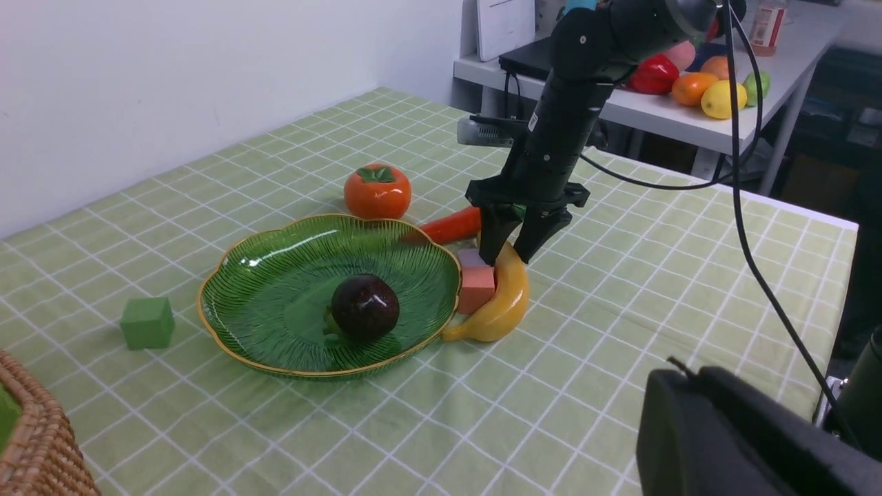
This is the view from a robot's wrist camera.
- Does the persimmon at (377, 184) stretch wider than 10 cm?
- No
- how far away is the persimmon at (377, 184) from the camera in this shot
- 67.5 cm
